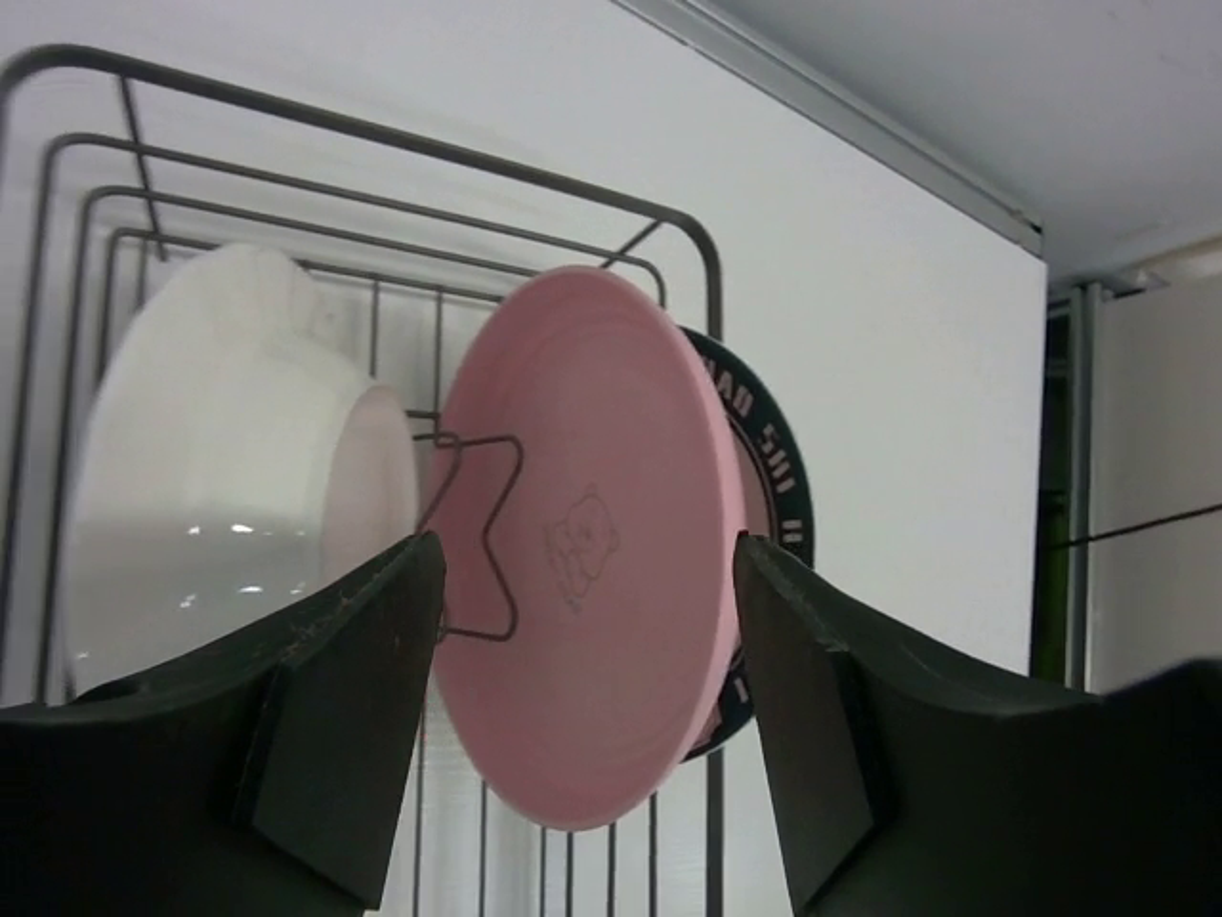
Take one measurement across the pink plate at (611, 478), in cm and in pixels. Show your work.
Real span ≈ 19.0 cm
Edges: (587, 268), (587, 828)
Span in the image = 828 - 268 = 560 px
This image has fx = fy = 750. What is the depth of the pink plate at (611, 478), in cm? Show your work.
Depth = focal length * real span / span in the image = 750 * 19.0 / 560 = 25.4 cm
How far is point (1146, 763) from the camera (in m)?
0.041
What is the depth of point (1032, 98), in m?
0.576
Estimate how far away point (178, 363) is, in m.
0.187
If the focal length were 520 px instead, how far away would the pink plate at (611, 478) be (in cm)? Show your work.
Depth = focal length * real span / span in the image = 520 * 19.0 / 560 = 17.6 cm
